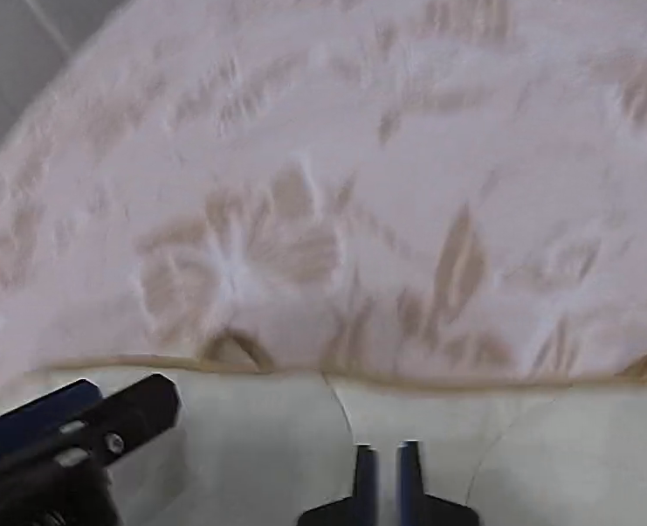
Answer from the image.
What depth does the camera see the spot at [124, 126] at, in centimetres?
47.0 cm
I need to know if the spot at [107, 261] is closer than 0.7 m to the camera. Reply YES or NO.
YES
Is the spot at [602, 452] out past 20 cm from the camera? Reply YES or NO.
NO
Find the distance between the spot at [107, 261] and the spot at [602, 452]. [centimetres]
31.5 cm
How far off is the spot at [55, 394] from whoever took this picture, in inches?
7.3 in
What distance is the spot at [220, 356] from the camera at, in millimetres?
254 mm
